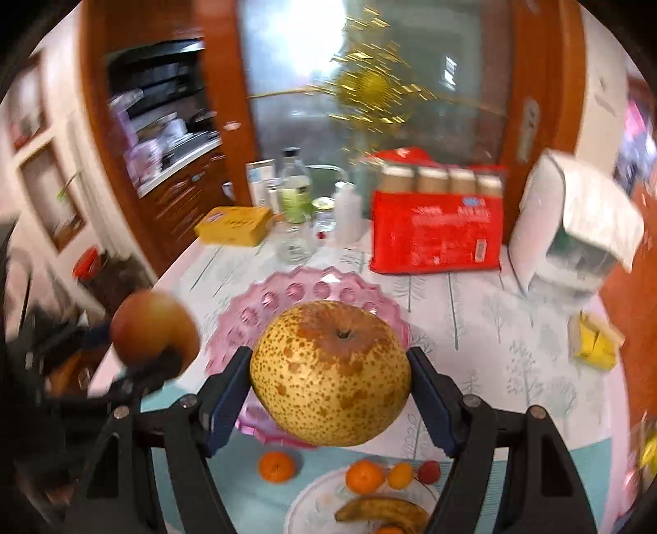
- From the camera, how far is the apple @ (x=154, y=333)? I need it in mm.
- Roughly 125 mm
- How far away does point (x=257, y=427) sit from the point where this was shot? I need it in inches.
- Roughly 9.6 in
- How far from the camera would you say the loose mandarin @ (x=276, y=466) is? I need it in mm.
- Roughly 235 mm
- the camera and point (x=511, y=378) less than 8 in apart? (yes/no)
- No
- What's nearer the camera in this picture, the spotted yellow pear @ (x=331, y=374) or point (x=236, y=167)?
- The spotted yellow pear @ (x=331, y=374)
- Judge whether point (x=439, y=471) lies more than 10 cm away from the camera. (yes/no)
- Yes
